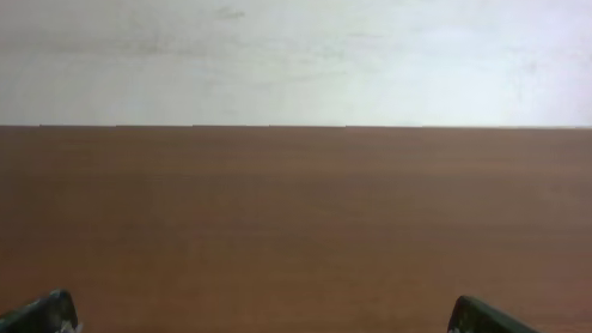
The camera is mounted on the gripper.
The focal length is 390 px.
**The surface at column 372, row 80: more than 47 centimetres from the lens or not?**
yes

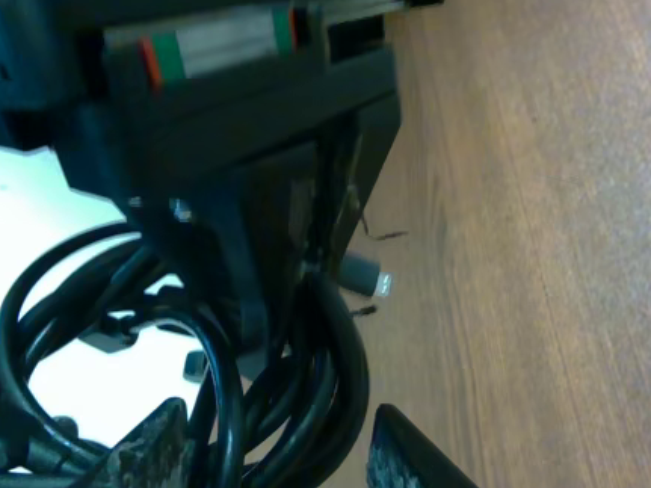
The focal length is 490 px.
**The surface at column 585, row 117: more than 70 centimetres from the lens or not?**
no

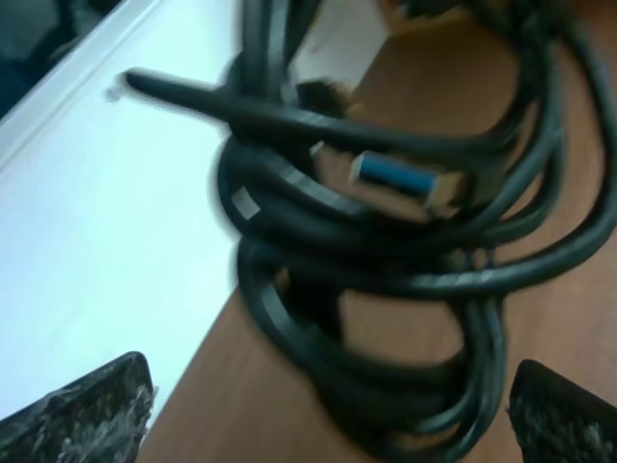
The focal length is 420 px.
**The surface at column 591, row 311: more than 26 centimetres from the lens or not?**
yes

